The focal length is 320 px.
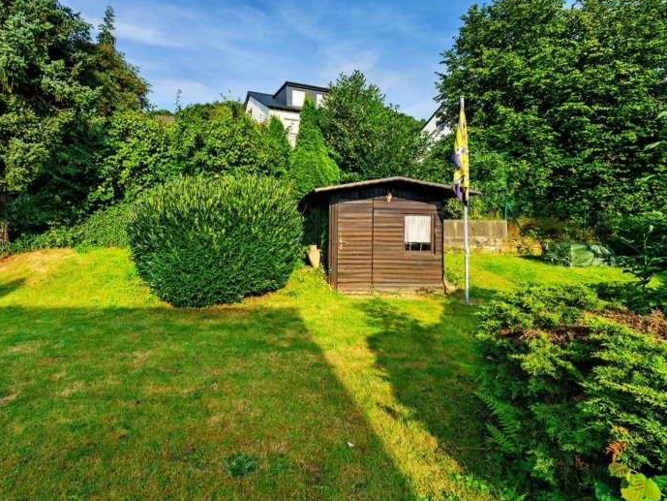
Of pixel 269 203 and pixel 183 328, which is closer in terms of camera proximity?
pixel 183 328

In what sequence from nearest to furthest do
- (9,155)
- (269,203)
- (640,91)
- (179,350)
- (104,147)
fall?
1. (179,350)
2. (269,203)
3. (9,155)
4. (104,147)
5. (640,91)

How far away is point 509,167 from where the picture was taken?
1711 cm

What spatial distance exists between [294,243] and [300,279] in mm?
1705

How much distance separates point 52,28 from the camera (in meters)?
9.63

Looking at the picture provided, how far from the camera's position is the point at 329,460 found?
9.22 feet

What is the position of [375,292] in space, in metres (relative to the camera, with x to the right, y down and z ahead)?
(1.12, 1.16, 9.45)

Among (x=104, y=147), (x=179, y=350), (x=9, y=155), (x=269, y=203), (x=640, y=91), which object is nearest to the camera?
(x=179, y=350)

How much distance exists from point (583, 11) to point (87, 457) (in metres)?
27.3

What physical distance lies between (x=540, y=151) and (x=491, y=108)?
426cm

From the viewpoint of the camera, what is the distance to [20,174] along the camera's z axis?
9166 mm

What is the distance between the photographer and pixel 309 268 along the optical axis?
10.7m

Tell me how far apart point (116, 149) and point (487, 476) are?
14.8 m

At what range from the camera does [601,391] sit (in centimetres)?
191

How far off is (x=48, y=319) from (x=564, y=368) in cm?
843

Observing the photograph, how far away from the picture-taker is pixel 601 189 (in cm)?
1643

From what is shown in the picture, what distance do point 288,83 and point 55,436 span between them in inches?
1163

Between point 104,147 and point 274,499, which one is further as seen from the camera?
point 104,147

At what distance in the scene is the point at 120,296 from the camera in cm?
781

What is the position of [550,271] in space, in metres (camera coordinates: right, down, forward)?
(7.46, 0.69, 12.02)

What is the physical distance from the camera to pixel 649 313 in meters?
2.75

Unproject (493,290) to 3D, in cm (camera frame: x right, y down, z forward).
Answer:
(442, 108, 960)

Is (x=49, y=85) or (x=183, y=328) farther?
(x=49, y=85)
